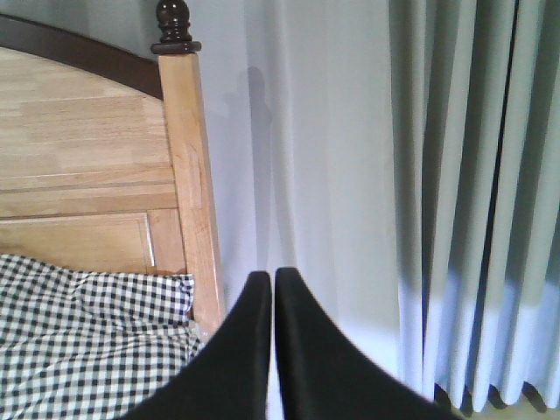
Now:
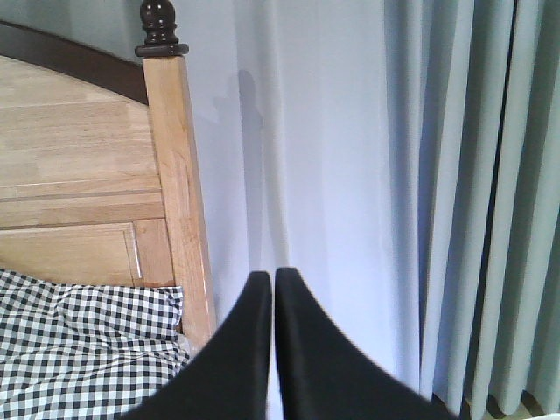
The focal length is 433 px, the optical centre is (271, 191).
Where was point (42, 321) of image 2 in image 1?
[61, 305]
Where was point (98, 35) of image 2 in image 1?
[115, 33]
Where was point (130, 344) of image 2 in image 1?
[144, 328]
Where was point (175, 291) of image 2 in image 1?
[187, 279]
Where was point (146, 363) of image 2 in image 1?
[160, 345]
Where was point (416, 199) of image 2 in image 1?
[419, 194]
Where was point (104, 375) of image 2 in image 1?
[120, 356]
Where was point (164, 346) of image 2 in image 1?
[176, 330]
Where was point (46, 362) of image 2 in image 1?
[66, 343]
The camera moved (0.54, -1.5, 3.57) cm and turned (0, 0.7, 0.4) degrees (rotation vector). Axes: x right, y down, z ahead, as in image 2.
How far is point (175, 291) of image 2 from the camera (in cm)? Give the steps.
In image 1: (187, 279)
Lens distortion: small
With the camera's turn undone = (187, 279) rotated by (0, -0.7, -0.4) degrees = (182, 280)
Disparity in y = 280 - 291 = -11 px
Pixels from centre = 280 - 191 = 89 px
Depth = (focal length * move down - pixels from centre * move ahead) / disparity = (433 * (-1.5) - 89 * 3.57) / (-11) = (-649.5 - 317.73) / (-11) = -967.23 / (-11) = 87.9 cm
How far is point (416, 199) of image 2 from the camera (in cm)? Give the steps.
In image 1: (419, 194)
Lens distortion: small
With the camera's turn undone = (419, 194) rotated by (0, -0.7, -0.4) degrees = (413, 193)
Disparity in y = 193 - 199 = -6 px, too small to triangulate
Depth by eye ≈ 99.9 cm
